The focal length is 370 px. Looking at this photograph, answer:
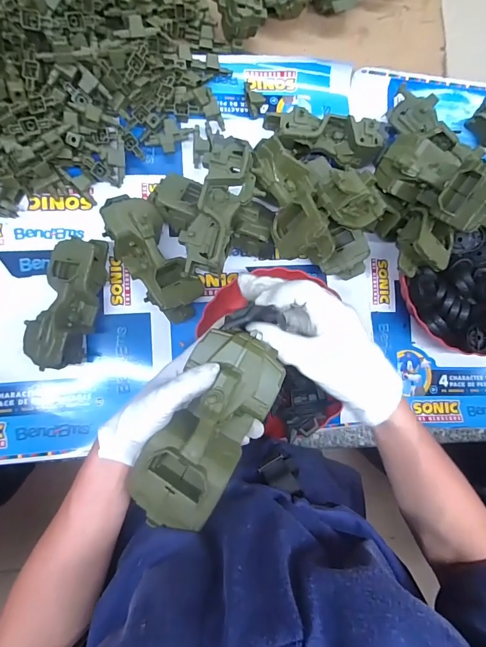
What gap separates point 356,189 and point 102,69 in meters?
0.403

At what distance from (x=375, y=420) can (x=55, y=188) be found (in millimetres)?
540

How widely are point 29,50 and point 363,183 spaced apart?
48.6cm

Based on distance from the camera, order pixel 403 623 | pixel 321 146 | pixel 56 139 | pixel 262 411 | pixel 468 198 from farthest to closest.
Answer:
pixel 321 146, pixel 56 139, pixel 468 198, pixel 262 411, pixel 403 623

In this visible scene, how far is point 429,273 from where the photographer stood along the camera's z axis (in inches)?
23.11

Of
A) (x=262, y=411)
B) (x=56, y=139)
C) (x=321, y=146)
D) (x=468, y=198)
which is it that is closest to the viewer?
(x=262, y=411)

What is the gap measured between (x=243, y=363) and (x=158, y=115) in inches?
18.36

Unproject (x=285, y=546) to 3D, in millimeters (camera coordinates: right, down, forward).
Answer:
(31, 162, 271)

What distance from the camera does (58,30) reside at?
0.500 metres

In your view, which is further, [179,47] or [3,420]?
[179,47]

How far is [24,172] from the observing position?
0.525 meters

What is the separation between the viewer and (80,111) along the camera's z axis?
1.781ft

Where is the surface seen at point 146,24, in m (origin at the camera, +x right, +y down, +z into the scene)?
(-0.144, -0.445, 0.557)

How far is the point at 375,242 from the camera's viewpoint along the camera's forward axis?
626 millimetres

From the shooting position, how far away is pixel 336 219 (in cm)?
50.9

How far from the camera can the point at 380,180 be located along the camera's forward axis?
554 millimetres

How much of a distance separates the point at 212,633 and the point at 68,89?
64.9 centimetres

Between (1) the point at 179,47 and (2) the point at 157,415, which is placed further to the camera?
(1) the point at 179,47

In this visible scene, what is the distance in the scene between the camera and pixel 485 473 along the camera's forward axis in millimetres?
627

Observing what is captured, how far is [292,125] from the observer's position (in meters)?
0.567

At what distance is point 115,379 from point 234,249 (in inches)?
10.71

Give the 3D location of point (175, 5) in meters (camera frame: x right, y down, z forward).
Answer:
(-0.107, -0.502, 0.590)

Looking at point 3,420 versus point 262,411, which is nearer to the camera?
point 262,411
